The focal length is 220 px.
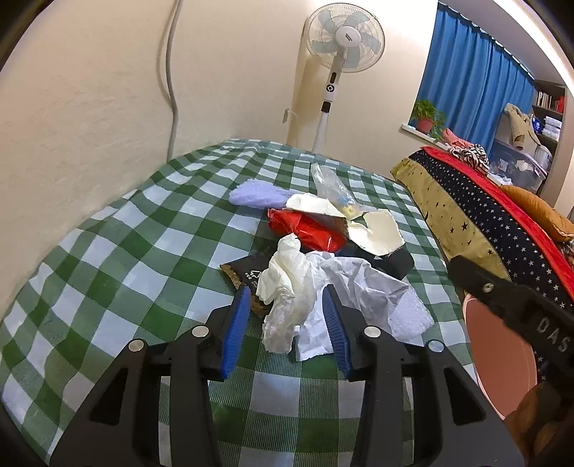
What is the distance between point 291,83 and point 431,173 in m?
0.837

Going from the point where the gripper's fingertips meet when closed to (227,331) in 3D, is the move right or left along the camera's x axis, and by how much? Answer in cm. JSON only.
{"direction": "left", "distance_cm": 2.3}

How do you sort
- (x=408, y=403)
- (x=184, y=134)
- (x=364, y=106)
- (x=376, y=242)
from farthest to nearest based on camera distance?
(x=364, y=106) > (x=184, y=134) > (x=376, y=242) > (x=408, y=403)

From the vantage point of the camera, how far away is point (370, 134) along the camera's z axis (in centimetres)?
133.0

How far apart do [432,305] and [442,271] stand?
7.6 centimetres

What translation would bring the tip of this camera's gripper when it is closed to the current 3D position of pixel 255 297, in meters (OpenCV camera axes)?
(-0.024, 0.013, 0.033)

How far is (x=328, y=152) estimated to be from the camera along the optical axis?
4.774 feet

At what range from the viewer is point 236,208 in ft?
0.886

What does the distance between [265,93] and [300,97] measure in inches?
28.77

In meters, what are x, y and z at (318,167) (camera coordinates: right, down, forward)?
(0.041, -0.086, 0.274)

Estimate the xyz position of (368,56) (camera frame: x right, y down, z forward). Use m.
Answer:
(0.439, -0.957, 0.837)

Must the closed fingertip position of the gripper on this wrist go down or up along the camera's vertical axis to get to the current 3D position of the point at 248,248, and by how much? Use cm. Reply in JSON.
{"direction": "up", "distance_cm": 2.1}

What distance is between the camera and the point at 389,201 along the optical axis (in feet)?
1.326

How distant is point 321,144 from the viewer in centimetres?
143.0

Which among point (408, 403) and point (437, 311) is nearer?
point (408, 403)

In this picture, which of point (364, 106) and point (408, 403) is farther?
point (364, 106)

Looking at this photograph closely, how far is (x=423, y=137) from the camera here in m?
1.250

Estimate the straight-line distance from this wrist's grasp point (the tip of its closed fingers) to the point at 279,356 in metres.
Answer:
0.054

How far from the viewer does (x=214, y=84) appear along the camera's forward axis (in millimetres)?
358

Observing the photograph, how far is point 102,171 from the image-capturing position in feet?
0.621

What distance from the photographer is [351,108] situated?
1.248 metres

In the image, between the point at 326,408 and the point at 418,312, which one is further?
the point at 418,312

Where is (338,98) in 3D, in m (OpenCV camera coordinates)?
(0.340, -0.890, 1.223)

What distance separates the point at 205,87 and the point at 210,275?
36.1 centimetres

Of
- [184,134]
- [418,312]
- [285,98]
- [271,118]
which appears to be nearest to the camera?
[418,312]

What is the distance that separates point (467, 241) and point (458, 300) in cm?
36.6

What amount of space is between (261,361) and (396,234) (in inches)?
6.95
